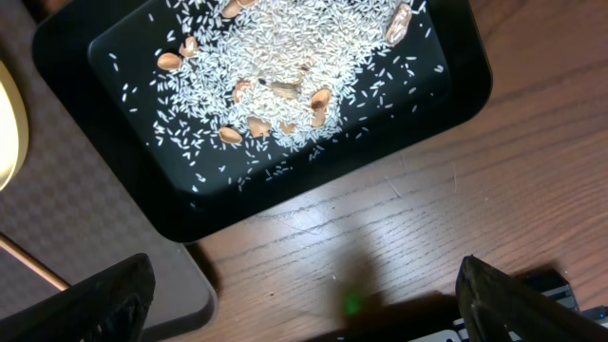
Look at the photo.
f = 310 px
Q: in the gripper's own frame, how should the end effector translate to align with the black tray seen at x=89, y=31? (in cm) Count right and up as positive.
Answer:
-16.1, +7.0
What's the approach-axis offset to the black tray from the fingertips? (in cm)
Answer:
18.0
